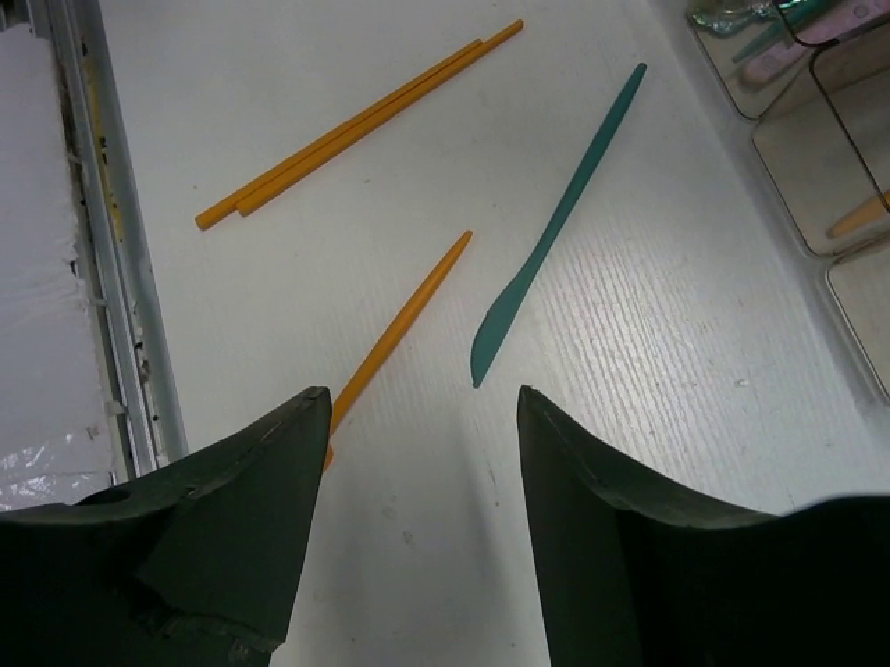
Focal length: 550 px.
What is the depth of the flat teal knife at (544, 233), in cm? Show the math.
True size ≈ 17.7 cm
Opposite edges: (471, 371), (630, 75)
Size in the image = √((630 − 471)² + (371 − 75)²) = 336 px
Depth = focal length × true size ÷ size in the image = 550 × 17.7 ÷ 336 = 29.0 cm
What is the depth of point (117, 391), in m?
0.31
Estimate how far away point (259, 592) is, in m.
0.10
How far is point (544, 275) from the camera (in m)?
0.28
